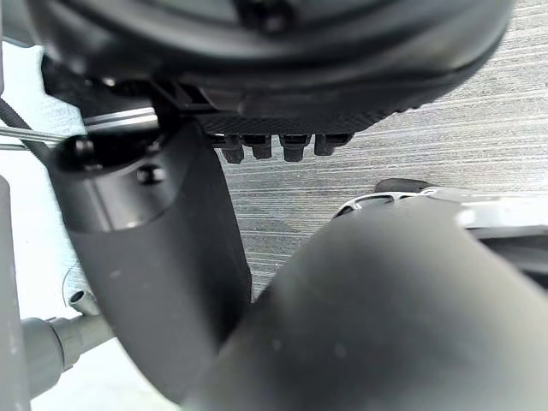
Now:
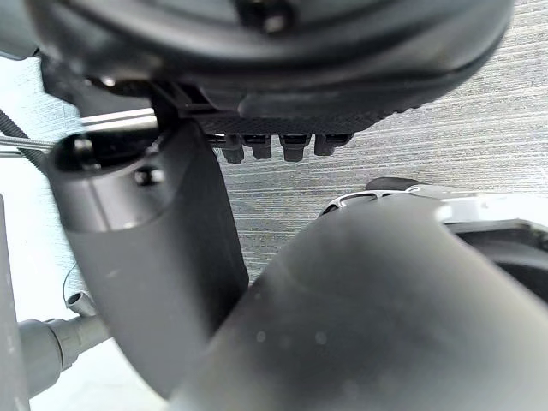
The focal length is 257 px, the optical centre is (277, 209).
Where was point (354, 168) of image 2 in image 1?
[363, 168]
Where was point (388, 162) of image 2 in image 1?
[397, 163]
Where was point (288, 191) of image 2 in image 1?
[294, 191]
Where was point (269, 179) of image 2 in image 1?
[275, 179]
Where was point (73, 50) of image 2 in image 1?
on the gripper
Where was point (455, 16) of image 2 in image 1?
on the gripper
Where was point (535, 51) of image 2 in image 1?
out of view
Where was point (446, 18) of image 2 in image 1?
on the gripper
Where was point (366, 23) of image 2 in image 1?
on the gripper
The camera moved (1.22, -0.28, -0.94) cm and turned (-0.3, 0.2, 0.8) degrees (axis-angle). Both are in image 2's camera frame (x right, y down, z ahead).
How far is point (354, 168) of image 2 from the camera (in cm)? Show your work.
Match in image 1: (363, 168)
Lens distortion: small
Without the rotation = (363, 168) rotated by (0.3, -0.2, -0.8) degrees = (361, 165)
Shift in x = 361 - 354 = 7 px, too small to triangulate
Depth by eye: about 58.2 cm
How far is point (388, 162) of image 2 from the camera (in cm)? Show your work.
Match in image 1: (397, 163)
Lens distortion: small
Without the rotation = (397, 163) rotated by (0.3, -0.2, -0.8) degrees = (395, 160)
Shift in x = 395 - 388 = 7 px, too small to triangulate
Depth by eye: about 55.3 cm
